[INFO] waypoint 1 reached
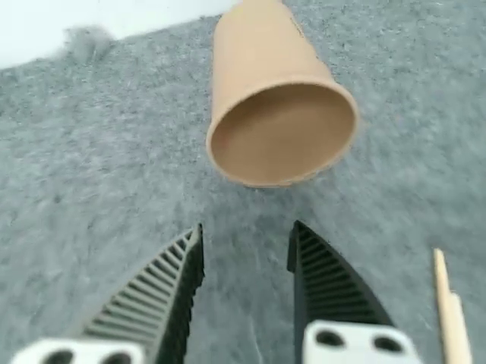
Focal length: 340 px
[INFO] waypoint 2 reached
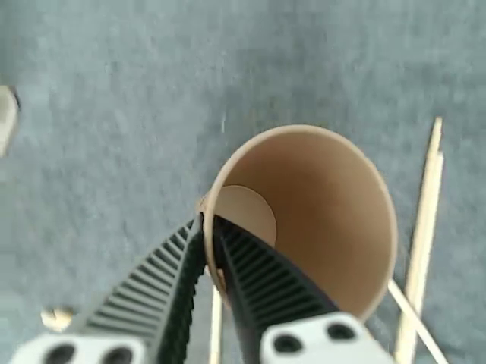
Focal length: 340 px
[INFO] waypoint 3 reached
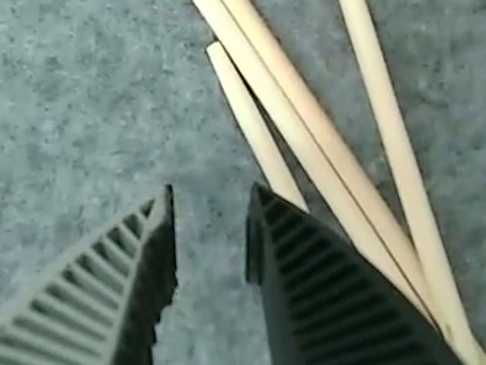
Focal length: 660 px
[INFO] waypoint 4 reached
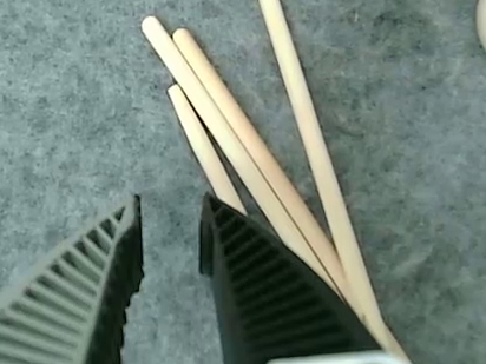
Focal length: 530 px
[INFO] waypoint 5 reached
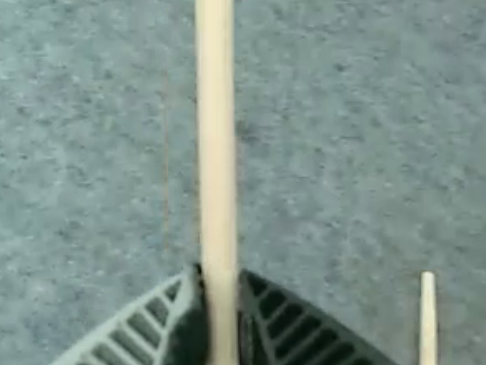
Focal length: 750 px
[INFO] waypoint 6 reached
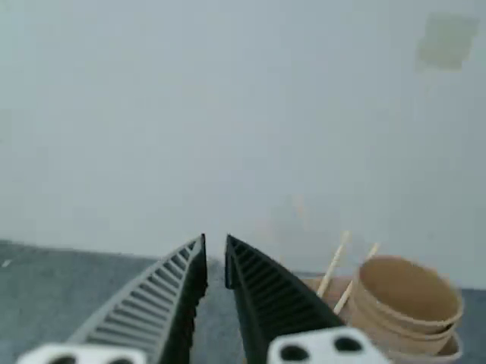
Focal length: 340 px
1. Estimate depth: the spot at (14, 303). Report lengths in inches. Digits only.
17.7
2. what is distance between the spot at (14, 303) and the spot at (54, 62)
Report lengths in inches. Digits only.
12.4
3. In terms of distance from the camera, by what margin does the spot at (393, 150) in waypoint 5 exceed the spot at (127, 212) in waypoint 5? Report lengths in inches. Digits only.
2.3
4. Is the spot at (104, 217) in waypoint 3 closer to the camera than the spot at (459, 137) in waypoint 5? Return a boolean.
true
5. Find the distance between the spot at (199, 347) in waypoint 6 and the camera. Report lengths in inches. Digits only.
16.6
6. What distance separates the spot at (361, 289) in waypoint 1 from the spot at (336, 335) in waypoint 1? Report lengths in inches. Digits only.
0.9
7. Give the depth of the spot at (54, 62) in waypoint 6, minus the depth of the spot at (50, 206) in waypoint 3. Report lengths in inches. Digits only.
9.9
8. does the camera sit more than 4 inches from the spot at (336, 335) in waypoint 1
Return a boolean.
false
